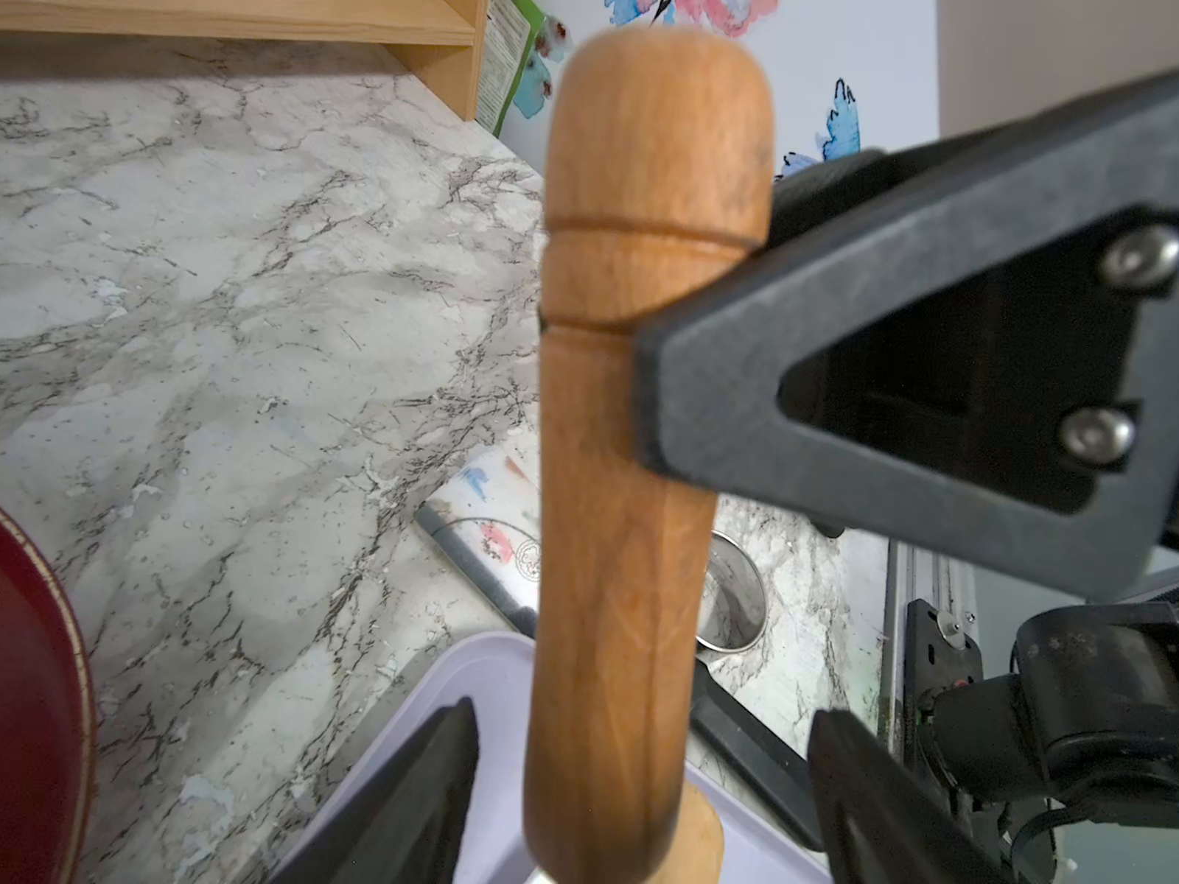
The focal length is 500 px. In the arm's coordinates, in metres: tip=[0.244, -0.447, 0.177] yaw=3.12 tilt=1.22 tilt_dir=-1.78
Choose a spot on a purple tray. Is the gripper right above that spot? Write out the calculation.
Purple tray: pixel (484, 667)
Spot straight below the gripper: (464, 823)
Gap right in the picture ≈ -0.004 m
Gap up in the picture ≈ 0.056 m
Picture right, in the arm's axes = (cos(yaw), sin(yaw)) = (cos(3.12), sin(3.12)) = (-1.000, 0.022)
Picture up, in the arm's axes = (-sin(yaw), cos(yaw)) = (-0.022, -1.000)
Move = gap right * picture right + gap up * picture up = -0.004 * (-1.000, 0.022) + 0.056 * (-0.022, -1.000) = (0.003, -0.056) m
Target = tip + move = (0.244, -0.447) + (0.003, -0.056) = (0.247, -0.503) m
Distance to move = sqrt(0.003^2 + (-0.056)^2) = 0.056 m
Lined up (within 0.02 m)? 0.056 >= 0.02, so no
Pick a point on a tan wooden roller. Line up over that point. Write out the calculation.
Tan wooden roller: pixel (661, 127)
Spot straight below the gripper: (464, 823)
Gap right in the picture ≈ -0.038 m, ignoring height (the point only appears right of the landing spot because of the viewpoint)
Gap up in the picture ≈ 0.031 m
Picture right, in the arm's axes = (cos(yaw), sin(yaw)) = (cos(3.12), sin(3.12)) = (-1.000, 0.022)
Picture up, in the arm's axes = (-sin(yaw), cos(yaw)) = (-0.022, -1.000)
Move = gap right * picture right + gap up * picture up = -0.038 * (-1.000, 0.022) + 0.031 * (-0.022, -1.000) = (0.037, -0.032) m
Target = tip + move = (0.244, -0.447) + (0.037, -0.032) = (0.281, -0.479) m
Distance to move = sqrt(0.037^2 + (-0.032)^2) = 0.049 m
Lined up already (within 0.02 m)? 0.049 >= 0.02, so no
